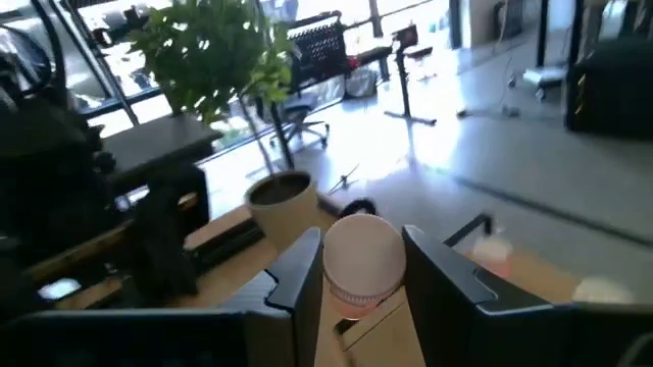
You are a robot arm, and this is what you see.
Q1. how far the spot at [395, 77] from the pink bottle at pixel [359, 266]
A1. My estimate is 4.9 m.

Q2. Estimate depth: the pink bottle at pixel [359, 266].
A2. Around 0.1 m.

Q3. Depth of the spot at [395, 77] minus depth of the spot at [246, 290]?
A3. Looks like 4.6 m.

